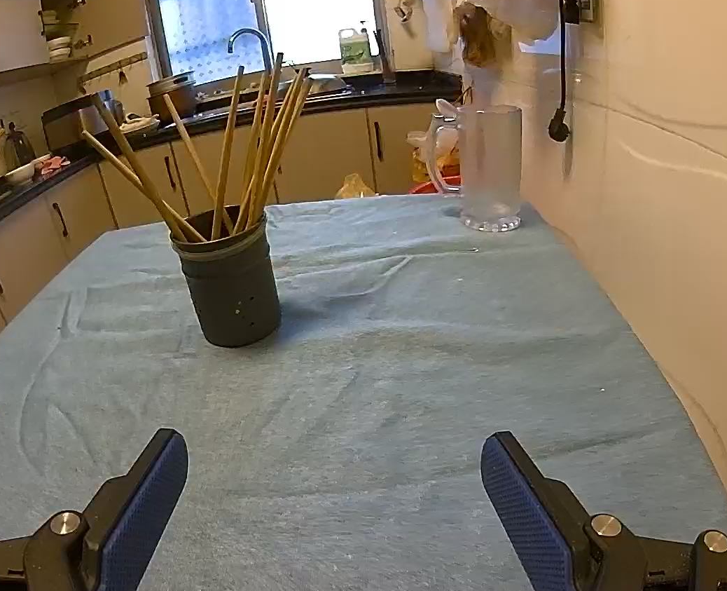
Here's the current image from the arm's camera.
<question>From where this photo was taken, how far away is the spot at (601, 90)?</question>
<answer>506 mm from the camera.</answer>
<question>Camera distance of the spot at (555, 410)?</question>
<answer>The depth is 267 mm.</answer>
<question>What's the camera depth reading for the spot at (80, 311)?</question>
<answer>434 mm, roughly.</answer>
